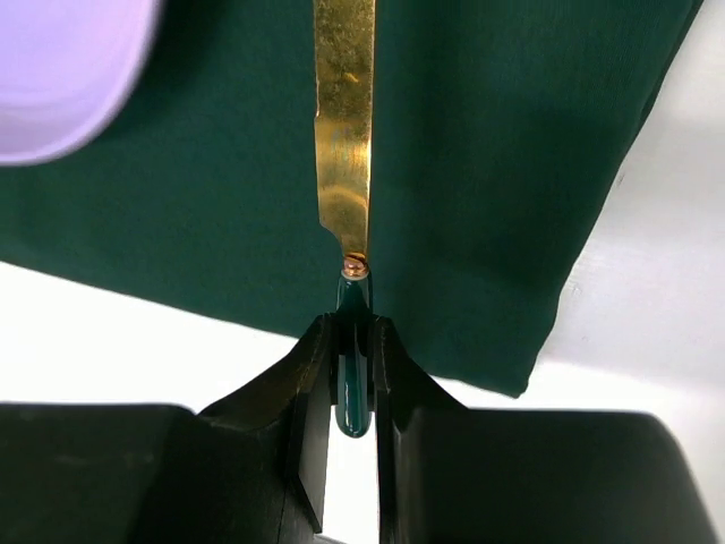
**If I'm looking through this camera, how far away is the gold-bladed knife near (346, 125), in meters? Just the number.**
0.109

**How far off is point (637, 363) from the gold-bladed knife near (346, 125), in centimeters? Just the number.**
15.8

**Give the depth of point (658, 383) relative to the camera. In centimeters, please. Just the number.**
18.7

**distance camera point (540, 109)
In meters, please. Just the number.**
0.134

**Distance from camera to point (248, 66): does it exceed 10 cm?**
yes

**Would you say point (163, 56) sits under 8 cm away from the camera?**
no

